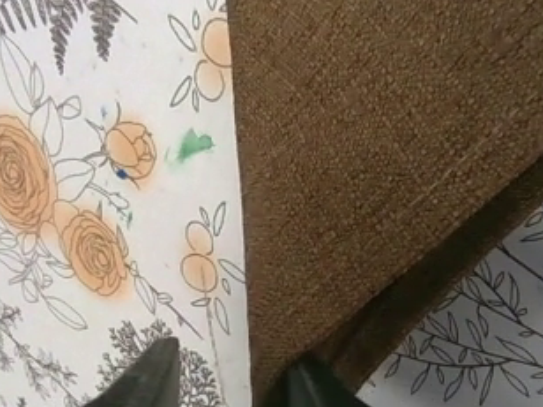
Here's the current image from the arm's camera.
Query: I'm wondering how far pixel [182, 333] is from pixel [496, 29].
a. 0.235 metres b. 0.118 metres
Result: b
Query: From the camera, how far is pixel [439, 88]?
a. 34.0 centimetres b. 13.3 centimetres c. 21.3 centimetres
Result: b
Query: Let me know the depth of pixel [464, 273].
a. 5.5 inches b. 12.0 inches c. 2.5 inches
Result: a
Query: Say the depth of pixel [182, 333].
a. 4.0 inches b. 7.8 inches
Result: b
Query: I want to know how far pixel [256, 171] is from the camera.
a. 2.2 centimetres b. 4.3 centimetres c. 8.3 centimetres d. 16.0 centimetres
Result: d
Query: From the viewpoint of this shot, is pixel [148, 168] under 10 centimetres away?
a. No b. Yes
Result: a
